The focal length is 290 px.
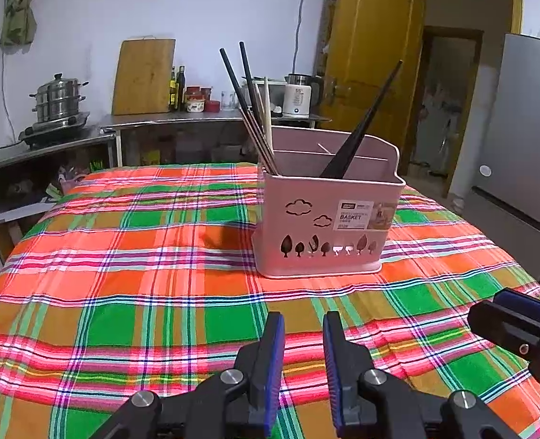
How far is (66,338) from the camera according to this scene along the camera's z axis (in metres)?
0.196

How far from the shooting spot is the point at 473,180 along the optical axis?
3.576 ft

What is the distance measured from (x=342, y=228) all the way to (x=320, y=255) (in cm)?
3.8

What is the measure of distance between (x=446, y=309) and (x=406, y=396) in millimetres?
259

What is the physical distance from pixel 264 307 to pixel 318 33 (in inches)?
81.73

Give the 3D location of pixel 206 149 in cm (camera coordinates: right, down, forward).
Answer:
(-38.5, -41.8, 169.0)

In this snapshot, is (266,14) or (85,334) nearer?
(85,334)

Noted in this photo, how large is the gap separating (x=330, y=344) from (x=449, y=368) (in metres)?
0.188

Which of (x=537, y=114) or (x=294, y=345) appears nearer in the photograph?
(x=294, y=345)

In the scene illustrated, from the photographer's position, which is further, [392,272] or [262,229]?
[392,272]

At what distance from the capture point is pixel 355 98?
1713 mm

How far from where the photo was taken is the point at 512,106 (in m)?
0.840

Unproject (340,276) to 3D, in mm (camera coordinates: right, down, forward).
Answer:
(77, 62, 313)

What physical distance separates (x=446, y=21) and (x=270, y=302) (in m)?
3.717

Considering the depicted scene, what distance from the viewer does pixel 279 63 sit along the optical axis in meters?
1.755

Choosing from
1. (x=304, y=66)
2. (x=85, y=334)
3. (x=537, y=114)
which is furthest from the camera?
(x=304, y=66)

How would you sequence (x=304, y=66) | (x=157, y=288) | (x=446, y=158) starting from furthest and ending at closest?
(x=446, y=158), (x=304, y=66), (x=157, y=288)

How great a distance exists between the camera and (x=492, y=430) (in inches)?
1.60

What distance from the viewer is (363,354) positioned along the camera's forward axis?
8.5 cm

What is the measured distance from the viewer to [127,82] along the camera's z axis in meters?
1.375

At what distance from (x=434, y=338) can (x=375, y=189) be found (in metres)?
0.158

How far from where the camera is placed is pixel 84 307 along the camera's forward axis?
23.1cm

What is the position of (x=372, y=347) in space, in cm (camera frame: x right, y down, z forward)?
(8.6, 10.9, 22.2)
